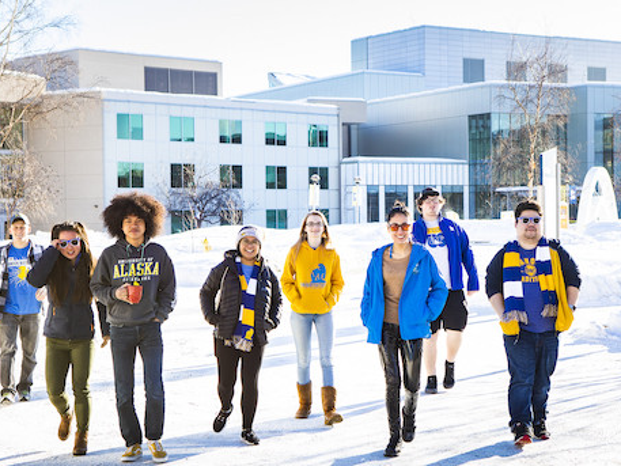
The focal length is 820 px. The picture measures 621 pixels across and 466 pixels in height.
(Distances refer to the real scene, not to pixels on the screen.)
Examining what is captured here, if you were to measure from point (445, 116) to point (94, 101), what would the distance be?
30.3 metres

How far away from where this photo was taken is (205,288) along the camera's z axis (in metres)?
6.62

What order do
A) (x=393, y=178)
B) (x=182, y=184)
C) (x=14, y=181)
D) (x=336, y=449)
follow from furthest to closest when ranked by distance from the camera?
(x=393, y=178) > (x=182, y=184) > (x=14, y=181) > (x=336, y=449)

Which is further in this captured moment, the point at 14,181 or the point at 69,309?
the point at 14,181

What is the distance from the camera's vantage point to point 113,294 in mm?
5953

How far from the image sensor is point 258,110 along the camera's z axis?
57.6 meters

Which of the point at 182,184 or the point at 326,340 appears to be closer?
the point at 326,340

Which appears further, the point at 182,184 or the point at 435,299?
the point at 182,184

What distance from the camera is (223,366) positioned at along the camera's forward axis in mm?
6684

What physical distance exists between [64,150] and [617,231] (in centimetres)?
3337

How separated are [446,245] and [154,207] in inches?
120

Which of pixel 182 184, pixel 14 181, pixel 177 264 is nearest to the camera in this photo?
pixel 177 264

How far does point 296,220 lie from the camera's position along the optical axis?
60.2 meters

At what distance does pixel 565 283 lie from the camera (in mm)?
6195

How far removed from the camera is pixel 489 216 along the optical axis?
6477cm

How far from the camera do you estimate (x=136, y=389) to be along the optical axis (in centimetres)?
847

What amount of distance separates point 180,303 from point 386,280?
1139 centimetres

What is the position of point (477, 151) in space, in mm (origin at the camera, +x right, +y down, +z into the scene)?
(13366, -6521, 65891)

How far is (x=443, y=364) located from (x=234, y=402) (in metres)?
2.72

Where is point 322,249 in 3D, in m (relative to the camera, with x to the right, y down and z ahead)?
(0.11, 0.14, 7.20)

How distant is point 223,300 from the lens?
21.6 ft

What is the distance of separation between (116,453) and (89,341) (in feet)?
2.91

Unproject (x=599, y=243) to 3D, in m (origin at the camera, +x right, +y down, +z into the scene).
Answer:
(10.66, 0.40, 30.36)
